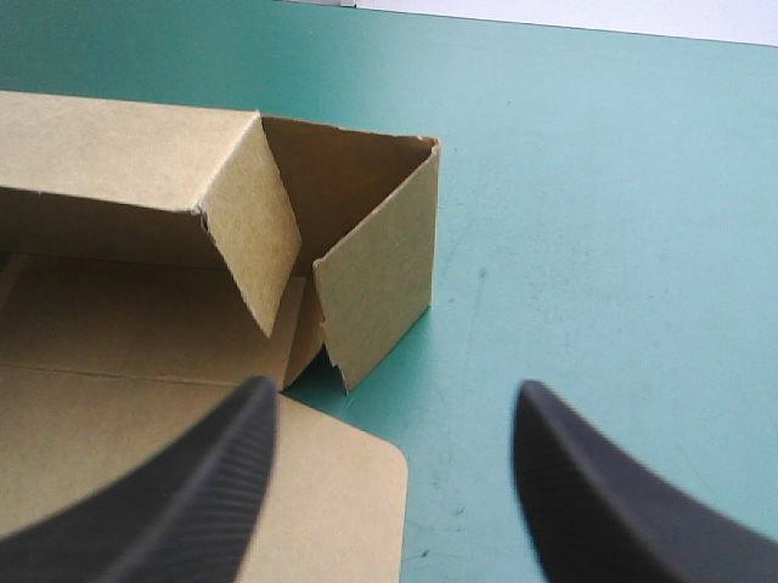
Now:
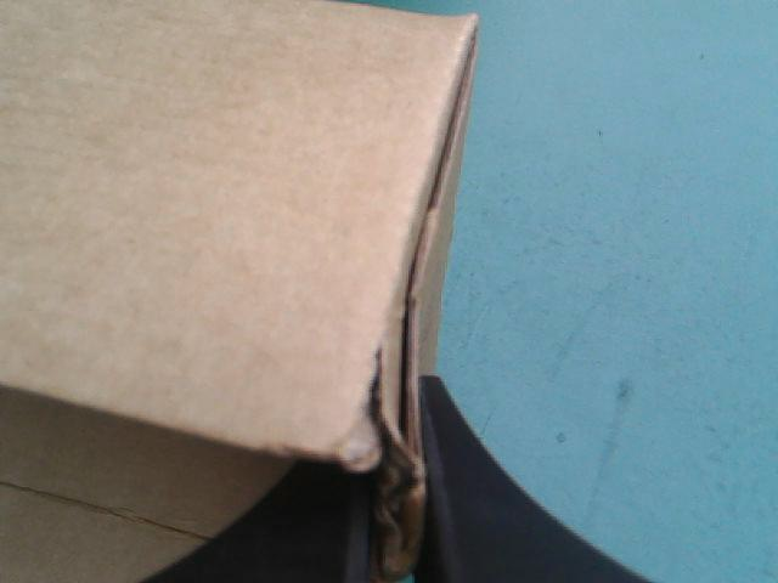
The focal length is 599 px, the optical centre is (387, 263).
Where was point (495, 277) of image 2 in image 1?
hidden
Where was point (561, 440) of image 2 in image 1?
[451, 301]
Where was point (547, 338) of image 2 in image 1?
[438, 254]
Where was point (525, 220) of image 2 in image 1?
hidden
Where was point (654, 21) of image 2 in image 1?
[479, 86]
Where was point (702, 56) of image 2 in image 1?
[508, 101]
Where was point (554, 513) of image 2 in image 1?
[452, 335]
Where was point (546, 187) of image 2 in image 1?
hidden
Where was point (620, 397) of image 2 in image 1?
[481, 277]
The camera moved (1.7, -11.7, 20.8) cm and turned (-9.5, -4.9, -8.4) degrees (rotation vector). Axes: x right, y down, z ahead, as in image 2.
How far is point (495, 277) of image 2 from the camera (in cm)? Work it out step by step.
Match in image 1: hidden, so can't triangulate
Depth: about 30.4 cm
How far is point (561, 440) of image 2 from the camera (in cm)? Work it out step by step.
Match in image 1: (451, 301)
Lens distortion: small
Without the rotation = (451, 301) rotated by (9.5, 4.9, 8.4) degrees = (505, 214)
Parallax in y = 214 - 440 = -226 px
Pixels from centre = 214 - 263 = -49 px
Depth = (focal length * move down - pixels from centre * move ahead) / parallax = (599 * (-11.7) - (-49) * 20.8) / (-226) = (-7008.3 - (-1019.2)) / (-226) = -5989.1 / (-226) = 26.5 cm
